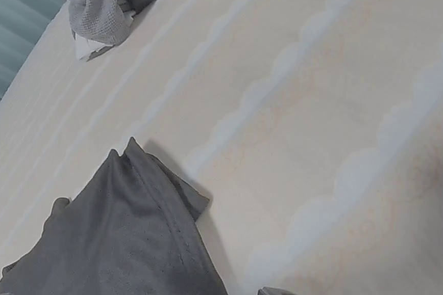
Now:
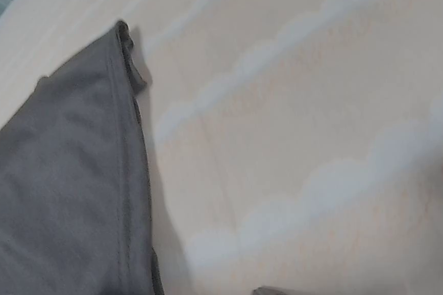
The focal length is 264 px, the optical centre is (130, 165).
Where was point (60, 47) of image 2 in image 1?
[71, 159]
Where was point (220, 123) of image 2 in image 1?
[340, 266]
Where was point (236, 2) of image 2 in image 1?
[301, 97]
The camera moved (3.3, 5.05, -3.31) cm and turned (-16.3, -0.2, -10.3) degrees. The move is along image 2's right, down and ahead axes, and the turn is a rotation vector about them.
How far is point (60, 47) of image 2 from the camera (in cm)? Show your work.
Same point in image 1: (71, 159)
Lens distortion: too large to triangulate
Depth ≈ 32.1 cm
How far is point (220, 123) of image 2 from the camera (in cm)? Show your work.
Same point in image 1: (340, 266)
Lens distortion: too large to triangulate
Depth ≈ 12.7 cm
